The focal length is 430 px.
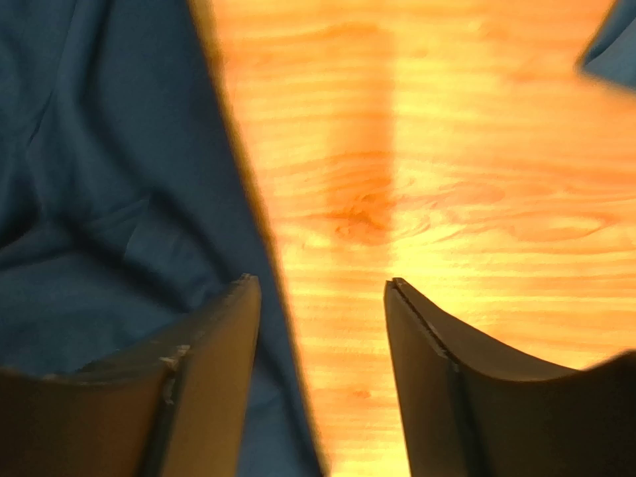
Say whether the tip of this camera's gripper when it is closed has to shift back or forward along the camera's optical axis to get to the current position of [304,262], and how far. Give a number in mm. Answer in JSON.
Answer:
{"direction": "forward", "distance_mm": 76}

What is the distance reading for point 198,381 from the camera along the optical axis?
0.278 ft

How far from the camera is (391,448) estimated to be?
0.255 metres

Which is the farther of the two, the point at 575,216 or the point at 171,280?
the point at 171,280

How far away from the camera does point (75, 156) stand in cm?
21.9

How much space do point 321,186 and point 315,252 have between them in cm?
3.5

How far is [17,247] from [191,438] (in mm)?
215

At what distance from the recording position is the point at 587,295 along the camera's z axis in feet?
0.716

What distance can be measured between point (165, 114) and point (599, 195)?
0.703 feet

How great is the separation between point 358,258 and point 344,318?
0.036m

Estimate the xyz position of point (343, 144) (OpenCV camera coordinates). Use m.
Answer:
(0.012, -0.045, 0.207)

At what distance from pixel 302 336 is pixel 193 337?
152 millimetres

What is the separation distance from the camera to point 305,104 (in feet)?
0.666

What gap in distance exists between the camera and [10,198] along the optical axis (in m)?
0.229

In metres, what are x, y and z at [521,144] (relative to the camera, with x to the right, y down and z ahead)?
(0.096, -0.045, 0.200)

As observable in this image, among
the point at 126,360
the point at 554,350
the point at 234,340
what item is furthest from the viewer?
the point at 554,350

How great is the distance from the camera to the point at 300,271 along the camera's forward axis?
227 mm

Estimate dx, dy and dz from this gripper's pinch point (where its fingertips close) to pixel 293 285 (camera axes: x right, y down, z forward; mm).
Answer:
(-14, 9, 81)

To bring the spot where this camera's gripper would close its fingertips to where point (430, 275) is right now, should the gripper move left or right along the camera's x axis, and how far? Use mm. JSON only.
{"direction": "right", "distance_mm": 58}

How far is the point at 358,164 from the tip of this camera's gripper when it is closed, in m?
0.082

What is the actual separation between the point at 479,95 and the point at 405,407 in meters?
0.147

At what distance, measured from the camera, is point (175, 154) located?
215mm

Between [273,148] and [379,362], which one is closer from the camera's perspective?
[273,148]

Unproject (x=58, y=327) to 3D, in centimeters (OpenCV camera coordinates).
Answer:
(-15.2, 5.2, 24.9)

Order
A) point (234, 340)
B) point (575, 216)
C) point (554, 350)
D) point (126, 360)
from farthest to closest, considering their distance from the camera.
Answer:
point (554, 350) → point (575, 216) → point (234, 340) → point (126, 360)

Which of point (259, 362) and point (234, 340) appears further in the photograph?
point (259, 362)

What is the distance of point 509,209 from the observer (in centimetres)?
20.9
